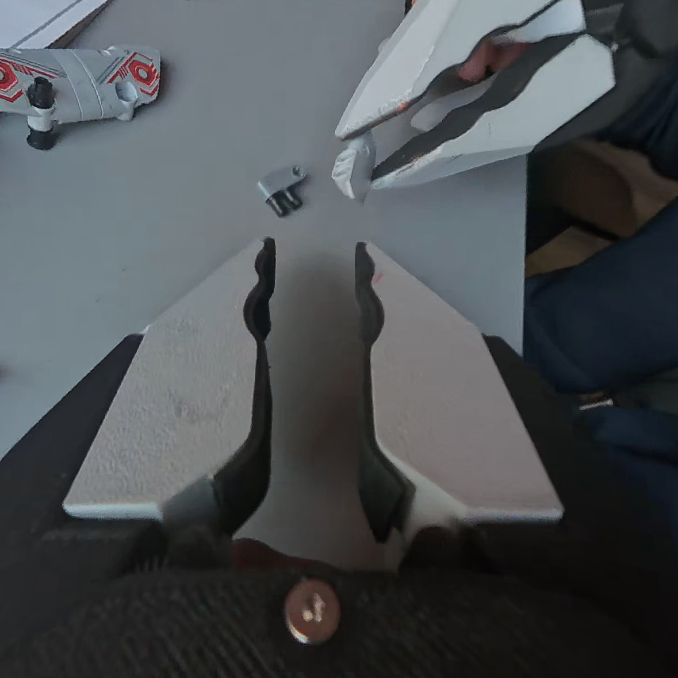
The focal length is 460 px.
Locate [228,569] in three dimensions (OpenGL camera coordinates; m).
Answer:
(-0.013, -0.026, -0.057)

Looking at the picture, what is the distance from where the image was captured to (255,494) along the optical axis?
78 millimetres

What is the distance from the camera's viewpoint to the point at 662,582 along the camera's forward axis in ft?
0.20

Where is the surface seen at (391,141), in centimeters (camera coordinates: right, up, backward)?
(2.7, 10.5, -23.3)

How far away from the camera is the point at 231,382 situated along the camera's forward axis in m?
0.08

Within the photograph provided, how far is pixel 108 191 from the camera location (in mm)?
157

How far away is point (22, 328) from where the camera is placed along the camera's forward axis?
13.3cm

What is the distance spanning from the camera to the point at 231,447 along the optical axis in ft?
0.24

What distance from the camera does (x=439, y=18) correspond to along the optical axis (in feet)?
0.43

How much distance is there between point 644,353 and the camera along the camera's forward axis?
0.837 ft

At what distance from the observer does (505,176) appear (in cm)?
27.0

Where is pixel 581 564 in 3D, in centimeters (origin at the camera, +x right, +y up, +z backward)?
(3.0, -2.7, -6.3)
